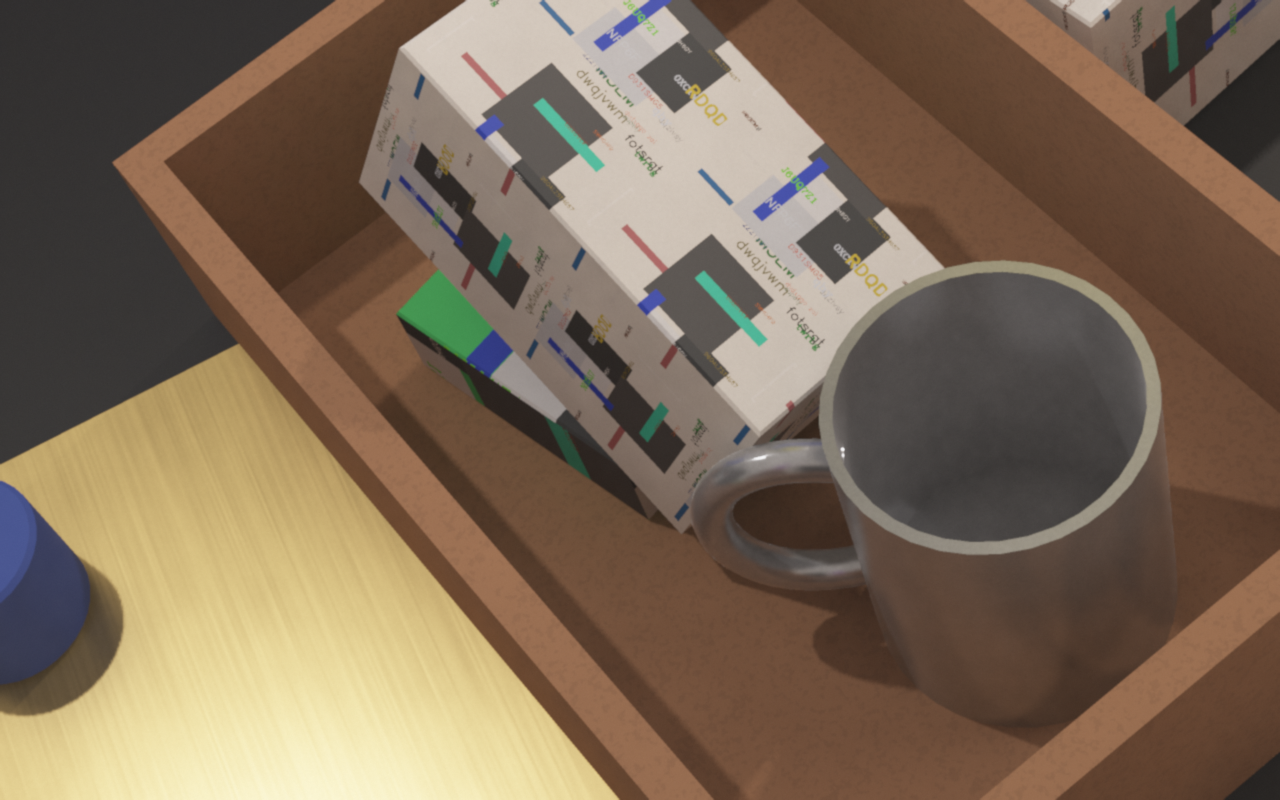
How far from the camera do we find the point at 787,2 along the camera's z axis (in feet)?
2.410

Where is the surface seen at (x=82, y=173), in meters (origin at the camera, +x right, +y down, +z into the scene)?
(-0.171, -0.069, 0.766)

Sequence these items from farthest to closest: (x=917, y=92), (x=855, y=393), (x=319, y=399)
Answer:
1. (x=917, y=92)
2. (x=319, y=399)
3. (x=855, y=393)

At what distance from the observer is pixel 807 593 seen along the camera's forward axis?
24.96 inches

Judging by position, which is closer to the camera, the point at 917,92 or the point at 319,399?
the point at 319,399

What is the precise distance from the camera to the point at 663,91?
1.934 ft

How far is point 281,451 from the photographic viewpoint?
2.283 feet

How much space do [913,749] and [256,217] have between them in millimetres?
237

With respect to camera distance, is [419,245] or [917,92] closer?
[419,245]

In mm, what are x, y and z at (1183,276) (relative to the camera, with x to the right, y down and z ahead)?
(136, -31, 625)

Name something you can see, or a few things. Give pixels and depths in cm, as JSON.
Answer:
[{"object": "mug", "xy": [984, 457], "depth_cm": 63.2}]

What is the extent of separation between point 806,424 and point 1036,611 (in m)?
0.111

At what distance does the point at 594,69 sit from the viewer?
0.587 metres

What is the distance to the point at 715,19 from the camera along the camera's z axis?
2.419 ft

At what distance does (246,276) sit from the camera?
24.95 inches

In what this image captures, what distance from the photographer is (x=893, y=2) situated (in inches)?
26.37

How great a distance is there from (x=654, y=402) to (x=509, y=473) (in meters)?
0.090

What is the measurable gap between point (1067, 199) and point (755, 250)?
0.382ft
